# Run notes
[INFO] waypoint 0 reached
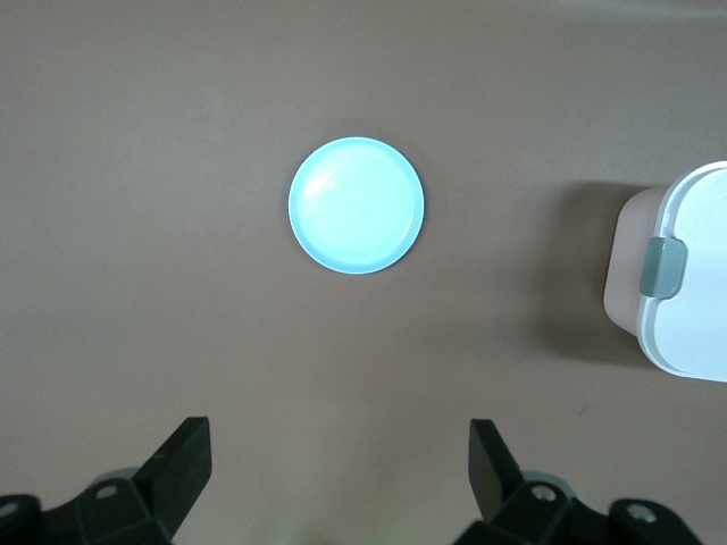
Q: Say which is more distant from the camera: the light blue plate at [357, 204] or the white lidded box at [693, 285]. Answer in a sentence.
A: Between the light blue plate at [357, 204] and the white lidded box at [693, 285], the object deeper in the scene is the light blue plate.
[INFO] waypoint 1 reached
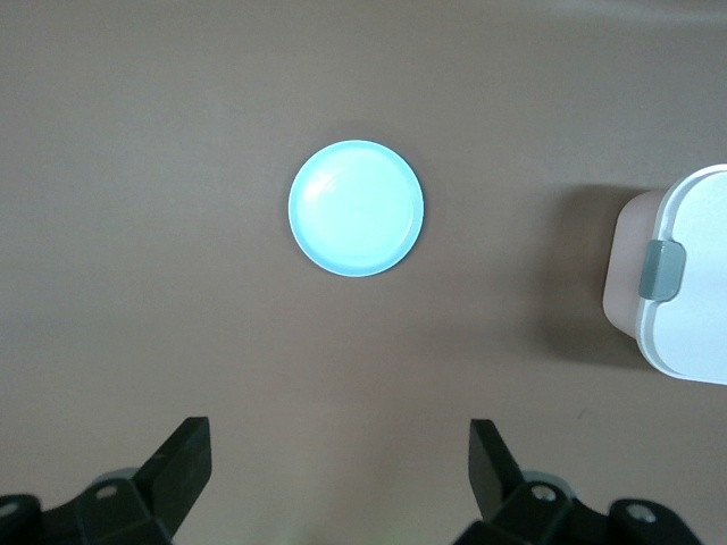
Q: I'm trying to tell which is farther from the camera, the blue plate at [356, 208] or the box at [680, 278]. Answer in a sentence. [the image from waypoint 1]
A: Of the blue plate at [356, 208] and the box at [680, 278], the more distant from the viewpoint is the blue plate.
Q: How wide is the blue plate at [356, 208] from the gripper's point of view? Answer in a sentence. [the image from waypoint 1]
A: From the image, the width of the blue plate at [356, 208] is estimated at 0.186 m.
